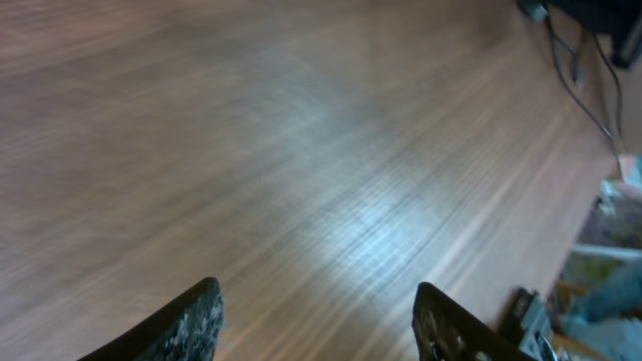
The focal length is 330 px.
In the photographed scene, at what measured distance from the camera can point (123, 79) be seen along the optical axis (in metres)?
0.145

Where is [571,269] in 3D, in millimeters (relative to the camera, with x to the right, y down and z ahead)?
(1563, 555, 2018)

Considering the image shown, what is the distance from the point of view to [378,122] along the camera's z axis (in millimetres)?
235

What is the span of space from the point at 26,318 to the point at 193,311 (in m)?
0.101

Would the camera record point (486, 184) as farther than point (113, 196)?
Yes

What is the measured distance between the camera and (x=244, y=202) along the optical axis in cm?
17.6

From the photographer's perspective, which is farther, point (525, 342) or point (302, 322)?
point (525, 342)

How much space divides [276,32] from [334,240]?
130 mm

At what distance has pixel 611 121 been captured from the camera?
1.764ft

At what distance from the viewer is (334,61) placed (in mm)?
213

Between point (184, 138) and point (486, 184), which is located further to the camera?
point (486, 184)

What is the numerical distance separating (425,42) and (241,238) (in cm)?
21.3

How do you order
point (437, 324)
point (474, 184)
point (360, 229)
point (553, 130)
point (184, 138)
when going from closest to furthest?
point (437, 324), point (184, 138), point (360, 229), point (474, 184), point (553, 130)

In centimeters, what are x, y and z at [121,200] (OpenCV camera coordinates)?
(-8.8, 0.9, 14.4)

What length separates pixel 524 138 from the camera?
1.199 feet

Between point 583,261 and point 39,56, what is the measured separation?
2.612 m

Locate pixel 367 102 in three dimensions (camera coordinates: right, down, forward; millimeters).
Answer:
(32, -54, 229)

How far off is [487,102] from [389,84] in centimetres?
13.9

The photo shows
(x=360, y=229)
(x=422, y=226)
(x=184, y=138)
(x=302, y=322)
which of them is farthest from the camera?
(x=422, y=226)

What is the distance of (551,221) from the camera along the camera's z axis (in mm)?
404

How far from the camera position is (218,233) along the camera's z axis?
0.551 feet

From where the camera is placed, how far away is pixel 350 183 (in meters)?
0.219

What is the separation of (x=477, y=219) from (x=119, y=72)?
11.80 inches
